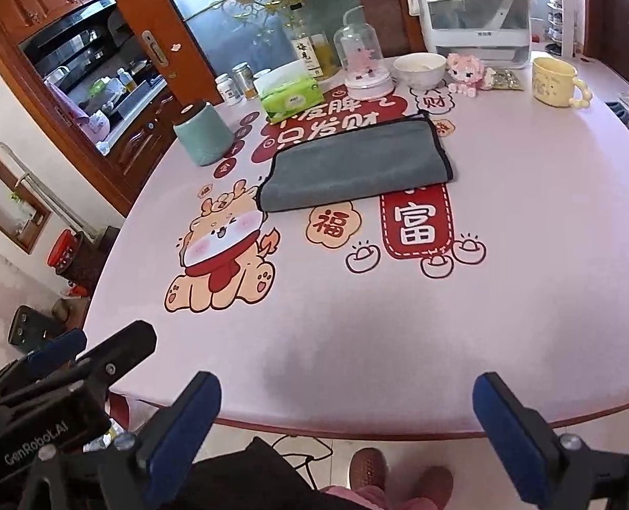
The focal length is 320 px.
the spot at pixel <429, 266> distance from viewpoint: 35.6 cm
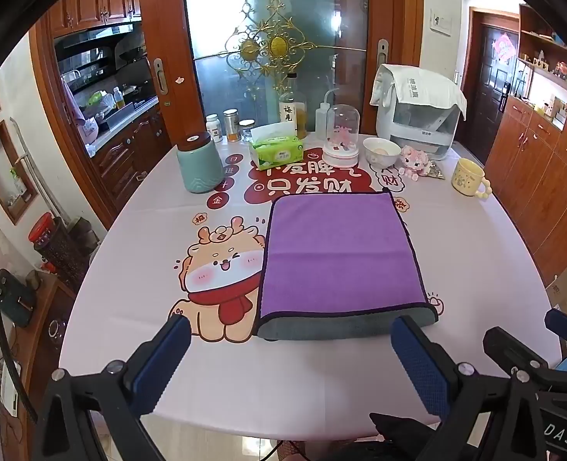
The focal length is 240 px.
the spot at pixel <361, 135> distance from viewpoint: 81.1 cm
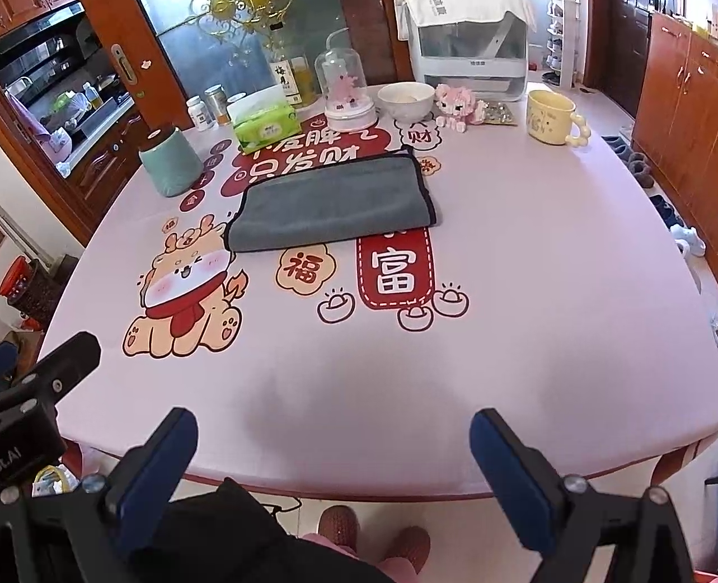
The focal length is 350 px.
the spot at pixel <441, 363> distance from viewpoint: 34.0 cm
